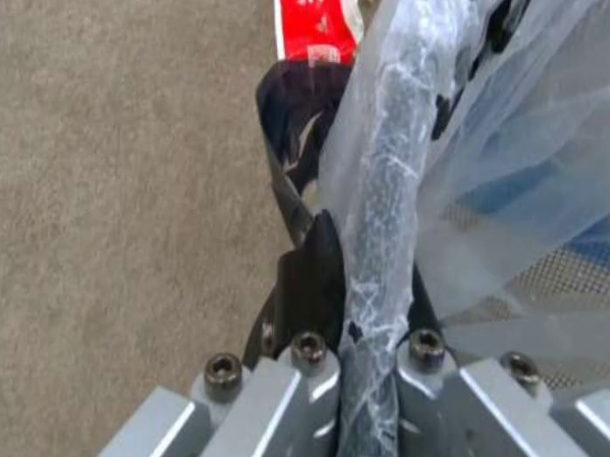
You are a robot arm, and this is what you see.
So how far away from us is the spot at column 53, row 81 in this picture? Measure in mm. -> 443
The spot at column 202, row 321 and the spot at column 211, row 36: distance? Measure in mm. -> 250
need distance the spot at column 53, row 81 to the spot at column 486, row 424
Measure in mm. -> 490
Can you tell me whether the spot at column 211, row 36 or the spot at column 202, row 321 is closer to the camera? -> spot at column 202, row 321
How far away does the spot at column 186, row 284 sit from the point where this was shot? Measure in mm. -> 403
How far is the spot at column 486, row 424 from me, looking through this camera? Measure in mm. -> 77
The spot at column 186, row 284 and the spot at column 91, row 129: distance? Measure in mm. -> 159
